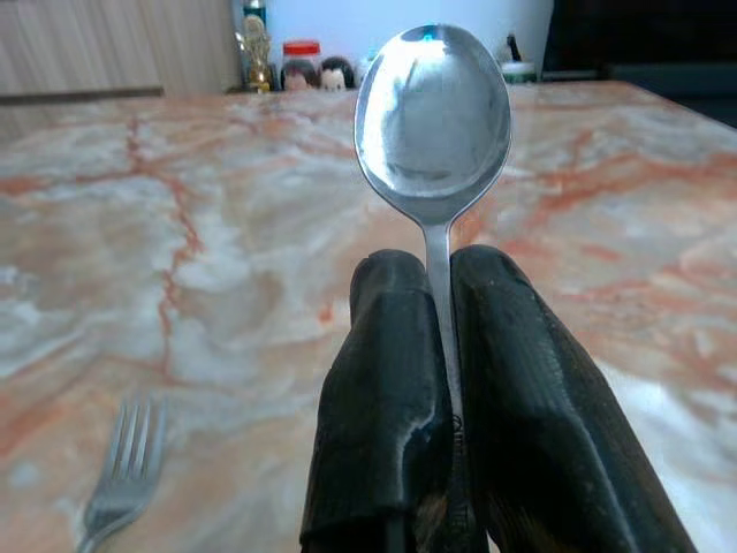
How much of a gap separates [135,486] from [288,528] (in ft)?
0.218

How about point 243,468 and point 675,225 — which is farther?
point 675,225

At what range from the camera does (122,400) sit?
22.6 cm

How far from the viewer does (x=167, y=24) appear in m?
0.877

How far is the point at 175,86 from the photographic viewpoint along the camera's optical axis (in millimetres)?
904

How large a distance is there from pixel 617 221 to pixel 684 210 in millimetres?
64

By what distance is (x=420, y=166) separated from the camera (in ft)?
0.389

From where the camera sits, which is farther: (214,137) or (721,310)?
(214,137)

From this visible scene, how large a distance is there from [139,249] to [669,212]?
41.6 cm

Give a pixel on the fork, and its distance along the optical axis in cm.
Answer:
(120,472), 19.2 cm

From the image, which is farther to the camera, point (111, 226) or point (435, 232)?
point (111, 226)

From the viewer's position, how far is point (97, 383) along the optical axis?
236mm

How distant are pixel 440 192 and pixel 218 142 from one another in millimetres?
509

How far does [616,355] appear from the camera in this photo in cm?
23.9

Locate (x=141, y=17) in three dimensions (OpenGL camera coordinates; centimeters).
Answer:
(-39.3, 44.1, -80.1)

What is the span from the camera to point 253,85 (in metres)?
1.319

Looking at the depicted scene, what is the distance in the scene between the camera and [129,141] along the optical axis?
582 millimetres

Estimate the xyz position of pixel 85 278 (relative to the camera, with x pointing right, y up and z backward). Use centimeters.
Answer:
(-19.4, -0.5, -31.8)
